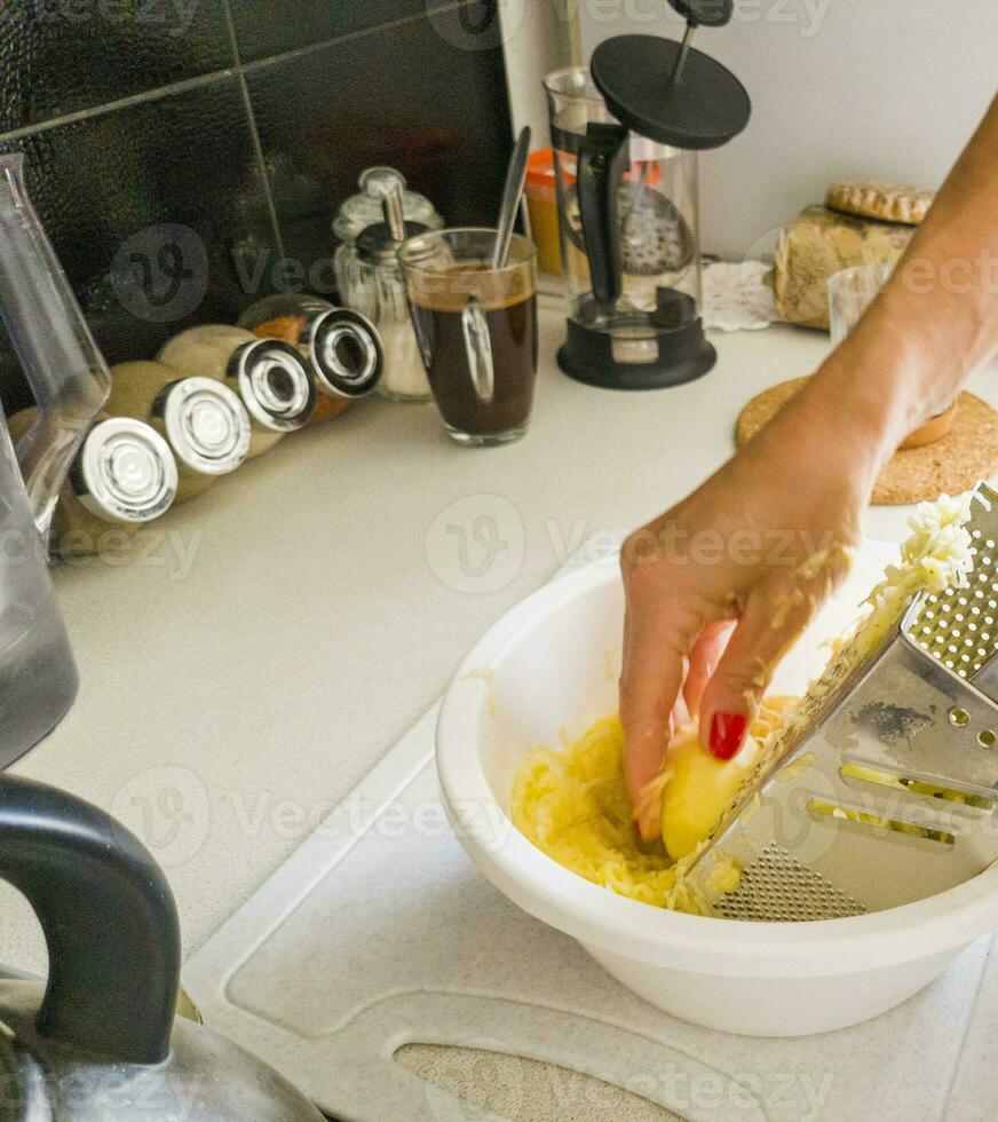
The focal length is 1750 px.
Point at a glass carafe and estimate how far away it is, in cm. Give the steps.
Location: (625, 245)
Opposite edges: (584, 69), (652, 385)
Apparent span = √((652 - 584)² + (385 - 69)²) = 323 px
True span ≈ 19.1 cm
Depth = focal length · true span / apparent span = 1750 · 19.1 / 323 = 103.5 cm
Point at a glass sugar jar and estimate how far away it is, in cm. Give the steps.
Location: (383, 274)
Opposite edges: (372, 168), (400, 400)
Apparent span = √((400 - 372)² + (400 - 168)²) = 234 px
True span ≈ 13.5 cm
Depth = focal length · true span / apparent span = 1750 · 13.5 / 234 = 101.0 cm
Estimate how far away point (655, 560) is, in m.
0.678
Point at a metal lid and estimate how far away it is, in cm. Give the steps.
Location: (670, 91)
Opposite edges: (593, 57), (746, 124)
Apparent span = √((746 - 593)² + (124 - 57)²) = 167 px
True span ≈ 8.9 cm
Depth = focal length · true span / apparent span = 1750 · 8.9 / 167 = 93.3 cm
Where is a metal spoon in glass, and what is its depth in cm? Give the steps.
Location: (512, 198)
Opposite edges: (497, 268), (528, 126)
Apparent span = √((528 - 497)² + (268 - 126)²) = 145 px
True span ≈ 7.9 cm
Depth = focal length · true span / apparent span = 1750 · 7.9 / 145 = 95.3 cm
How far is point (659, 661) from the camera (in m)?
0.678
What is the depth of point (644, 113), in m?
0.915
